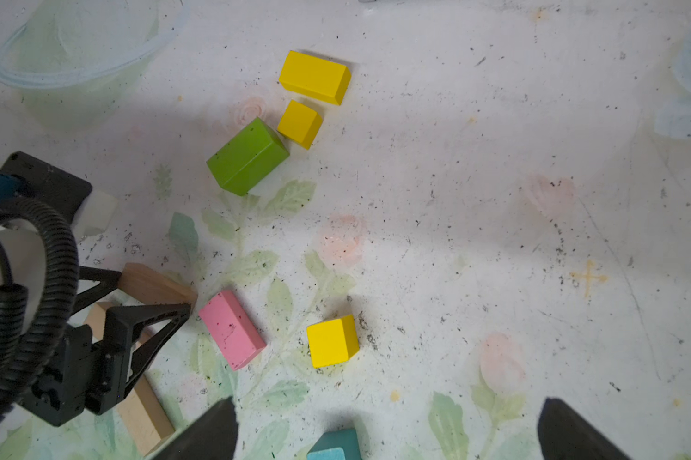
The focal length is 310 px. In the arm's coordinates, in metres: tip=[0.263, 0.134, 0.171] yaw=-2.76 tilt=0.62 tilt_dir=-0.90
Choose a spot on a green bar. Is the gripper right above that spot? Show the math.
Green bar: at (247, 155)
Spot straight below the gripper: (426, 331)
Offset right in the picture ≈ -0.149 m
Offset up in the picture ≈ 0.139 m
Picture right, in the arm's axes = (cos(yaw), sin(yaw)) = (cos(-2.76), sin(-2.76)) = (-0.928, -0.372)
Picture up, in the arm's axes = (-sin(yaw), cos(yaw)) = (0.372, -0.928)
Move = offset right × picture right + offset up × picture up = -0.149 × (-0.928, -0.372) + 0.139 × (0.372, -0.928) = (0.190, -0.074) m
Goal = tip + move = (0.263, 0.134) + (0.190, -0.074) = (0.453, 0.060) m
Distance to move = √(0.190² + (-0.074)²) = 0.204 m
Lined up (within 0.02 m)? 0.204 ≥ 0.02, so no
